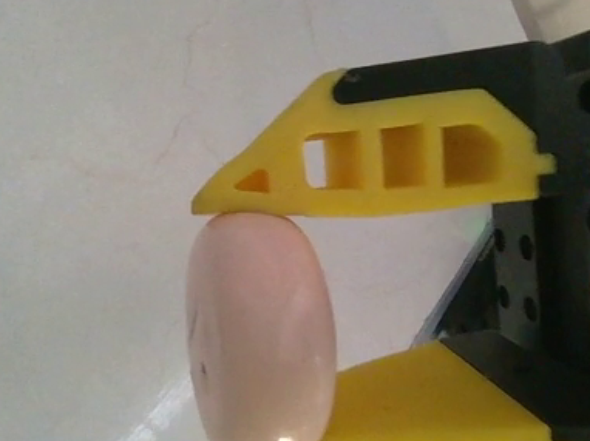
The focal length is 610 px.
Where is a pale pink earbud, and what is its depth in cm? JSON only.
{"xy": [260, 316], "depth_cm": 9.8}
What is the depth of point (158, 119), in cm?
33.4
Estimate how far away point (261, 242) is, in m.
0.10
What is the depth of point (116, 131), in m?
0.32
